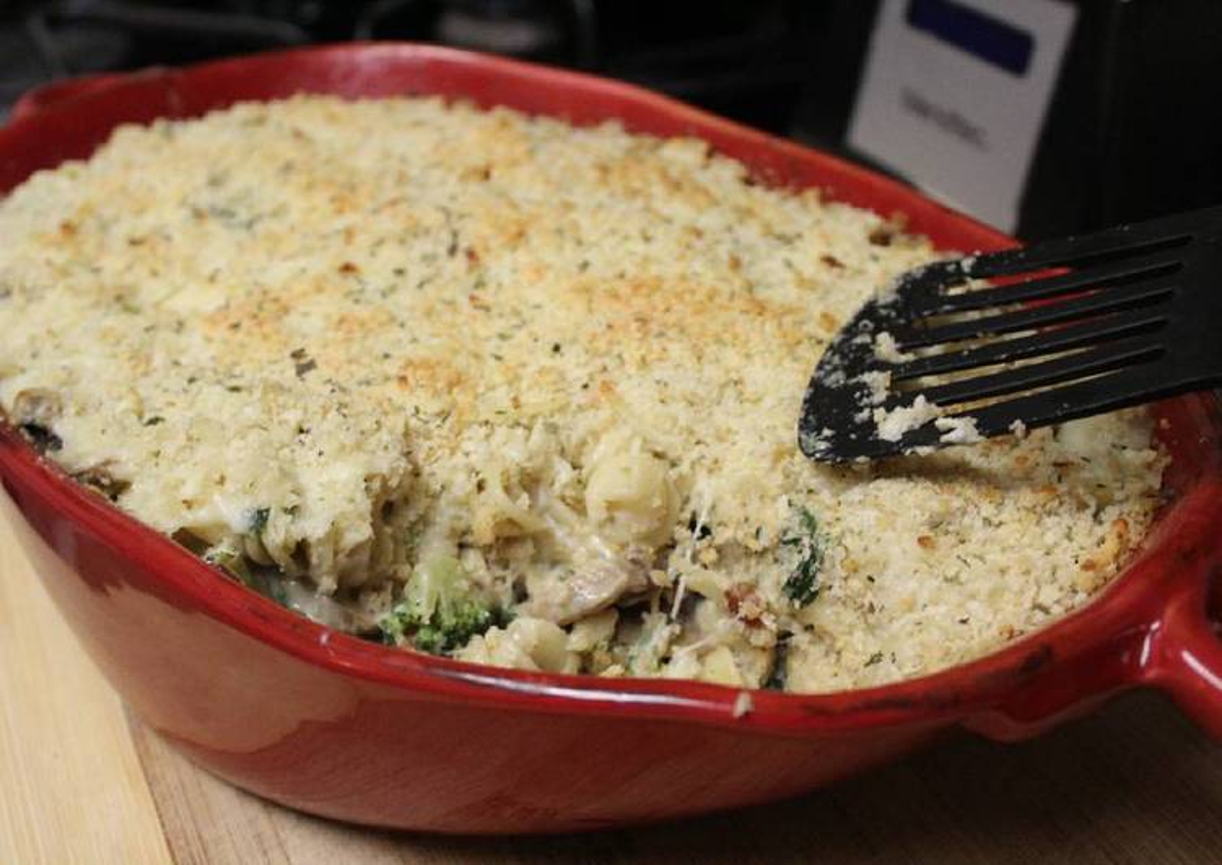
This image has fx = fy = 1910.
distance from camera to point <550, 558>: 48.5 cm
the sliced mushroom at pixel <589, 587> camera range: 46.7 cm
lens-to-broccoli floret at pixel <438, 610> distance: 46.3 cm
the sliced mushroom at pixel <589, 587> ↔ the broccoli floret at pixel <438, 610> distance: 3.7 cm
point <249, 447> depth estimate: 46.5 cm
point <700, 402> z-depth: 48.8 cm
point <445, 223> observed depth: 55.5 cm
